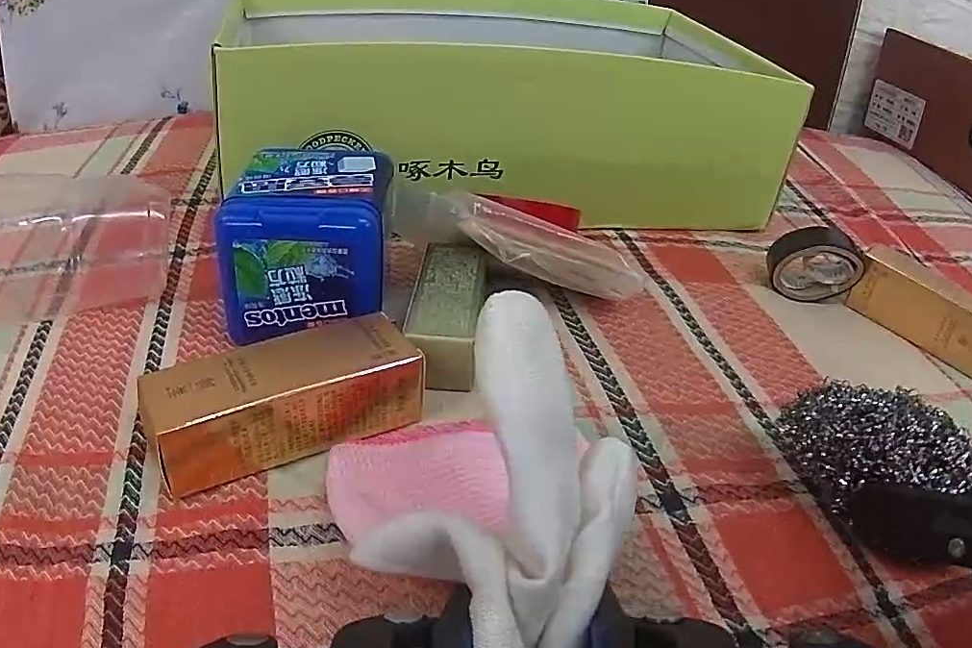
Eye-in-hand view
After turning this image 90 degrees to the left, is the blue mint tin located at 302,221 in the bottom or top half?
bottom
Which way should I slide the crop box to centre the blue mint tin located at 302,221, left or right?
left
